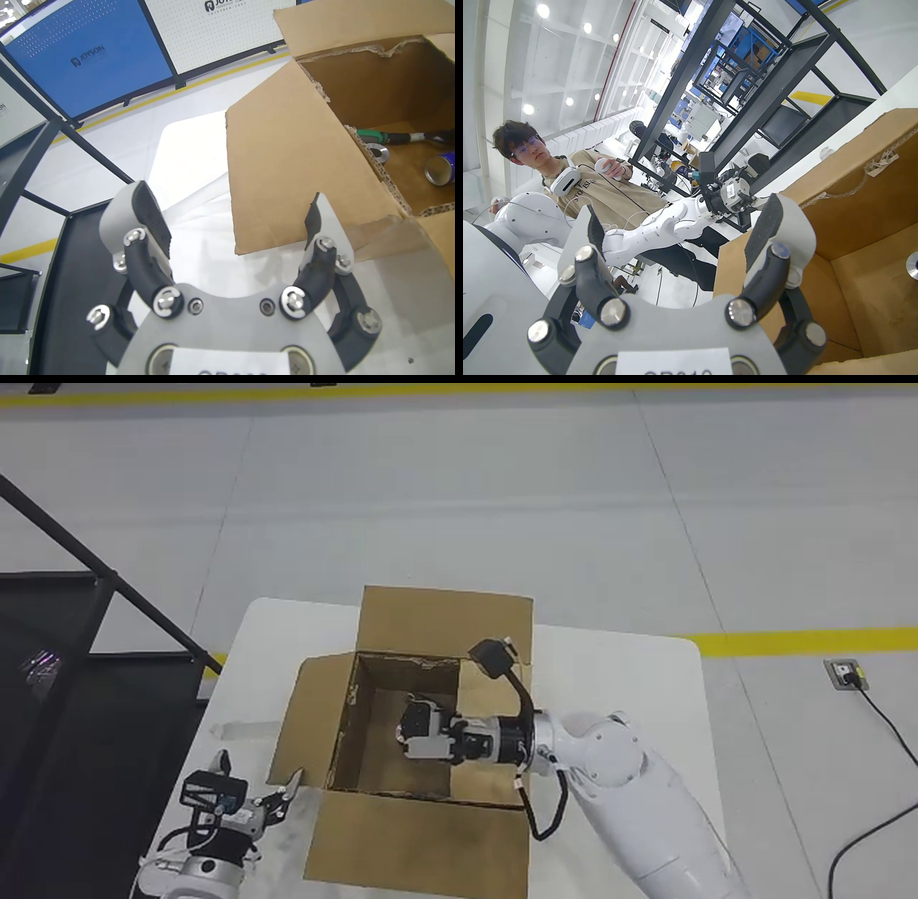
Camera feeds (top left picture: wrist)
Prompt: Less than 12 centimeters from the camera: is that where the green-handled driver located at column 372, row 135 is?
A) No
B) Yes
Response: A

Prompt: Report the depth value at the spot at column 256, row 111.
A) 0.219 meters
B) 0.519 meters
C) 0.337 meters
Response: A

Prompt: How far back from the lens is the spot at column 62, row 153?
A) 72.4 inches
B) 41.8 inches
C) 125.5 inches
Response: A

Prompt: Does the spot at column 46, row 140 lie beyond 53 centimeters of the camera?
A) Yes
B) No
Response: B

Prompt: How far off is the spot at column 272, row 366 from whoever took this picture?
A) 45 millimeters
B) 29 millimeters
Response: A

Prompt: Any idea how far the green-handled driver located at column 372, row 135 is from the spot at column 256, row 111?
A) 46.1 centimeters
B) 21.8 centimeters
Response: B

